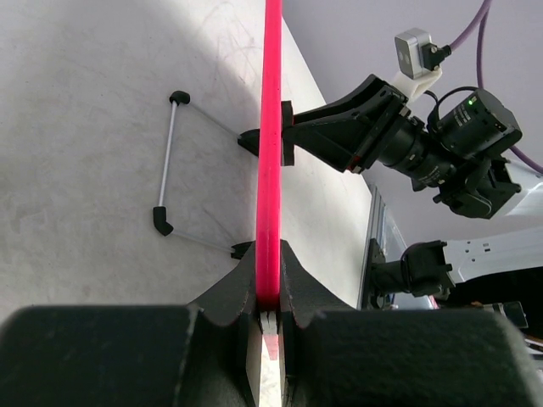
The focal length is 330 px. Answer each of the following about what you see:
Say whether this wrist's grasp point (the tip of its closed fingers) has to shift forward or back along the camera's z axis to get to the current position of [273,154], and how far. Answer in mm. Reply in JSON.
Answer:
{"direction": "back", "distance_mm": 45}

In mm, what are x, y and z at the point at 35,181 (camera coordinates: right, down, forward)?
(-157, -18, 217)

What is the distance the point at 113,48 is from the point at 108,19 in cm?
3.0

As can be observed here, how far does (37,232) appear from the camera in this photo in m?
0.211

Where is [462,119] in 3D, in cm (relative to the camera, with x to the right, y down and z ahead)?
(20.1, -9.5, 35.0)

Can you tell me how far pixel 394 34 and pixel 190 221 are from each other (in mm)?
609

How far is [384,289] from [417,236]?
37.7 centimetres

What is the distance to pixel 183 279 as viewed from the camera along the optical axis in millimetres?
296

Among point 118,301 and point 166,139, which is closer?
point 118,301

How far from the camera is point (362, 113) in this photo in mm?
347

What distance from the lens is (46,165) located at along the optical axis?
0.225m

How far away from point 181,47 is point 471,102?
0.322 m

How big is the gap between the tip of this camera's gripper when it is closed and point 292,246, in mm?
315

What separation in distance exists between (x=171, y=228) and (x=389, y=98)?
0.819 feet

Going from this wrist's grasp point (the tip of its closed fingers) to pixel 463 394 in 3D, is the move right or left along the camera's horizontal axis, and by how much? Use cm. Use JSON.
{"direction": "right", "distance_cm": 1.8}

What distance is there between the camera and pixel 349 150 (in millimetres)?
371

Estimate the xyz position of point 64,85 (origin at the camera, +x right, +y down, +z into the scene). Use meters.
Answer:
(-0.159, -0.094, 0.250)

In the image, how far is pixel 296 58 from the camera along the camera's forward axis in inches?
26.46

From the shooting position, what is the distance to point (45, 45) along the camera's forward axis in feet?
0.807

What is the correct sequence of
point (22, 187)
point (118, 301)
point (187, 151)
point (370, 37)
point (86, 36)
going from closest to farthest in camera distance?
1. point (22, 187)
2. point (118, 301)
3. point (86, 36)
4. point (187, 151)
5. point (370, 37)

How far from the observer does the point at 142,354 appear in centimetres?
3.1

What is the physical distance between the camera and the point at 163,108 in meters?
0.329

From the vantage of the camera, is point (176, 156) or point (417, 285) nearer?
point (176, 156)

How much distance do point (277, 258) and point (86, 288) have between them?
188 millimetres

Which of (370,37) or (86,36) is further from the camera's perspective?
(370,37)

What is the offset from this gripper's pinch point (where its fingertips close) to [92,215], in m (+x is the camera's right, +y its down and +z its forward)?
(-0.131, -0.012, 0.093)

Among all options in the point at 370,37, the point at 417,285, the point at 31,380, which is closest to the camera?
the point at 31,380
